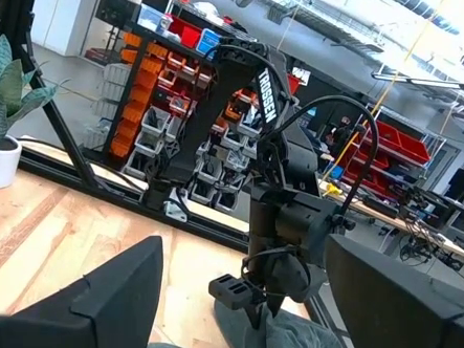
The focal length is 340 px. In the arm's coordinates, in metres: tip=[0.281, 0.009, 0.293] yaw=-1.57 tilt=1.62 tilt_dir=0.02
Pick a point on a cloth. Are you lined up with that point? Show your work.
Cloth: at (292, 347)
Going straight down, the gripper lands: below the picture
Gap right in the picture ≈ 0.211 m
Gap up in the picture ≈ 0.280 m
Picture right, in the arm's axes = (cos(yaw), sin(yaw)) = (cos(-1.57), sin(-1.57)) = (0.001, -1.000)
Picture up, in the arm's axes = (-sin(yaw), cos(yaw)) = (1.000, 0.001)
Move = gap right · picture right + gap up · picture up = 0.211 · (0.001, -1.000) + 0.280 · (1.000, 0.001) = (0.280, -0.211) m
Target = tip + move = (0.281, 0.009) + (0.280, -0.211) = (0.561, -0.202) m
Length of the move = √(0.280² + (-0.211)²) = 0.351 m
Lined up (within 0.02 m)? 0.351 ≥ 0.02, so no
